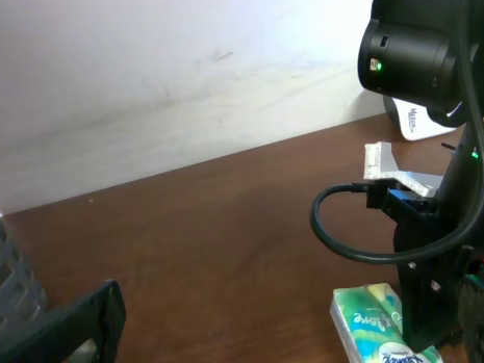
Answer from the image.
What's the left-right, up-down, front-back correction to get the jaws on the pack near (374, 320)?
(1) 60 mm to the right, 127 mm up and 101 mm forward
(2) 60 mm to the left, 127 mm up and 101 mm forward
(3) 60 mm to the right, 127 mm down and 101 mm forward
(4) 60 mm to the left, 127 mm down and 101 mm forward

(3)

